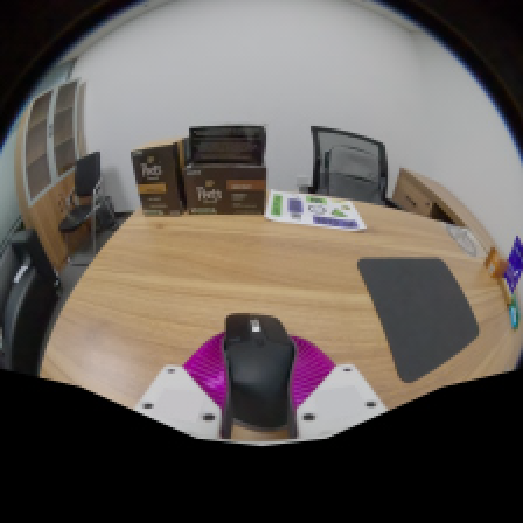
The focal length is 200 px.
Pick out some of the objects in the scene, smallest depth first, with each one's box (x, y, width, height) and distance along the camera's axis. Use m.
1. brown coffee box: [131, 138, 58, 79], 0.304 m
2. brown coffee box: [184, 163, 82, 52], 0.341 m
3. white printed paper sheet: [264, 189, 103, 42], 0.414 m
4. black chair: [306, 126, 93, 82], 0.747 m

